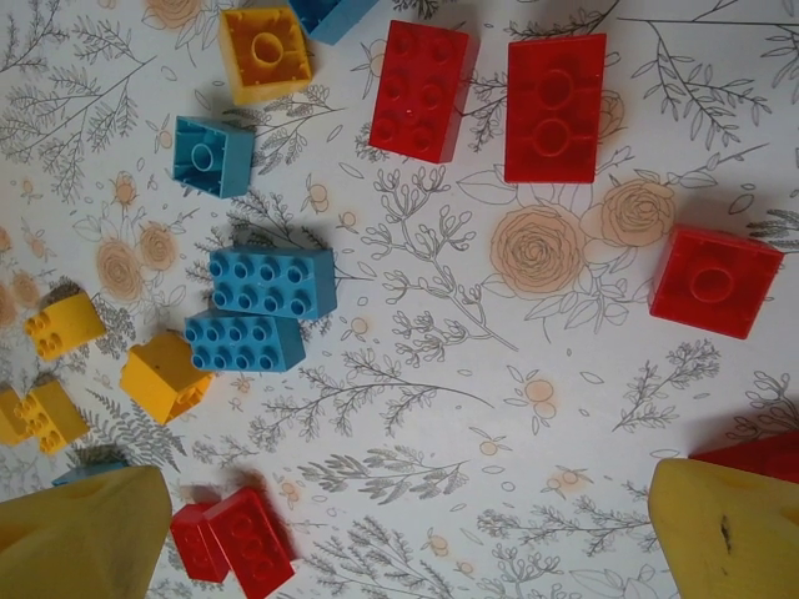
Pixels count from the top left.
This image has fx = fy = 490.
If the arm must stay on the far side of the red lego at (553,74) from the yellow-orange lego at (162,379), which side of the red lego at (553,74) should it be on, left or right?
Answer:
right
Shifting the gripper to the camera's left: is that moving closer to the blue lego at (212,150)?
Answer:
yes
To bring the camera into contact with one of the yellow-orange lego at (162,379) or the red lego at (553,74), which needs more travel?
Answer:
the yellow-orange lego
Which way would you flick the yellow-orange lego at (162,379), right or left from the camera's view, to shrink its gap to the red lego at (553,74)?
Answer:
right
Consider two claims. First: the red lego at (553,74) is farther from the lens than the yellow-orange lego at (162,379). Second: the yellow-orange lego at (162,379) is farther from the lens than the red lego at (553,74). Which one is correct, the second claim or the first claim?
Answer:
the second claim
